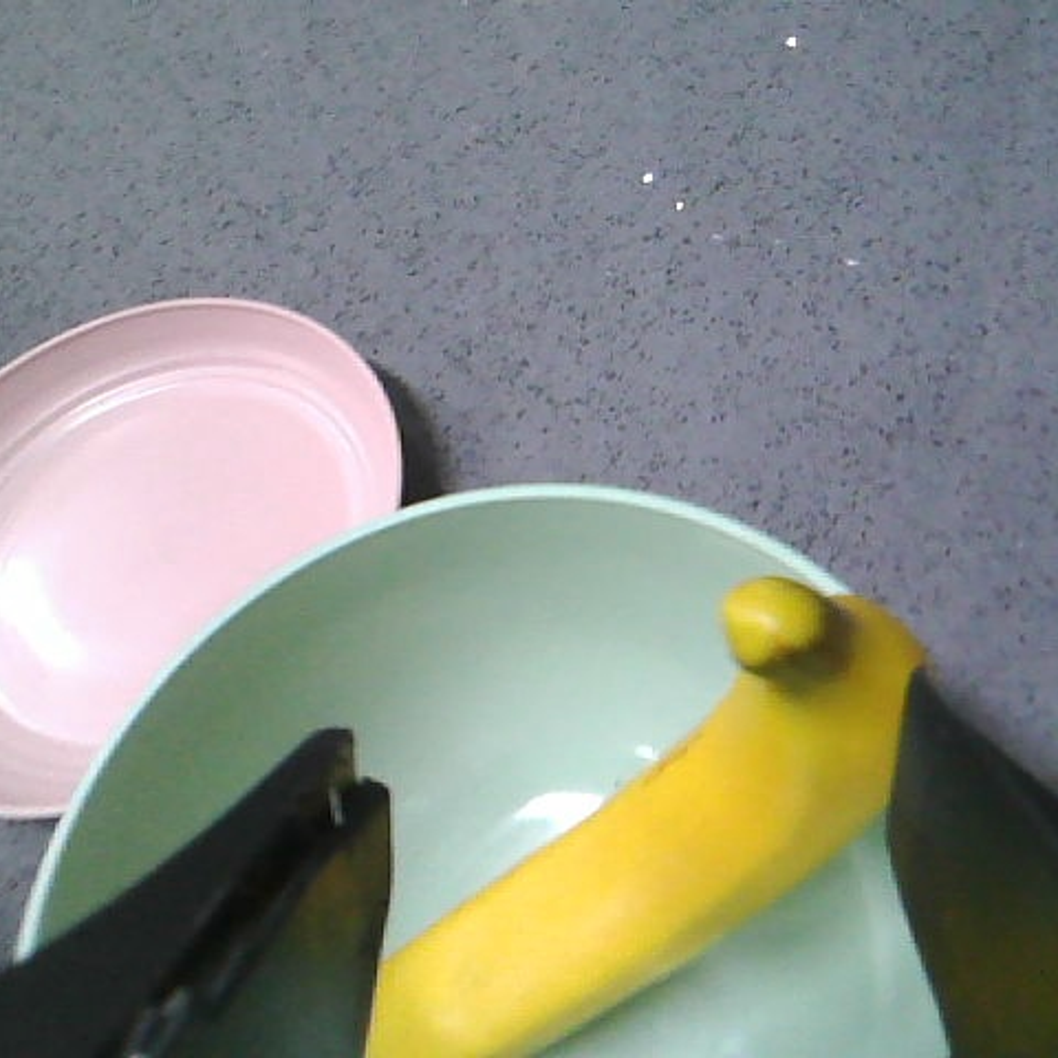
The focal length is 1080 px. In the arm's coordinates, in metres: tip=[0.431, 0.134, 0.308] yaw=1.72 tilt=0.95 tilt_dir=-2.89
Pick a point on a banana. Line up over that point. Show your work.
Banana: at (684, 849)
Spot straight below the gripper: (744, 1039)
Error right in the picture ≈ -0.007 m
Error up in the picture ≈ 0.027 m
Picture right, in the arm's axes = (cos(yaw), sin(yaw)) = (cos(1.72), sin(1.72)) = (-0.149, 0.989)
Picture up, in the arm's axes = (-sin(yaw), cos(yaw)) = (-0.989, -0.149)
Move = error right × picture right + error up × picture up = -0.007 × (-0.149, 0.989) + 0.027 × (-0.989, -0.149) = (-0.026, -0.011) m
Goal = tip + move = (0.431, 0.134) + (-0.026, -0.011) = (0.405, 0.123) m
Distance to move = √((-0.026)² + (-0.011)²) = 0.028 m
Already lined up (within 0.02 m)? 0.028 ≥ 0.02, so no
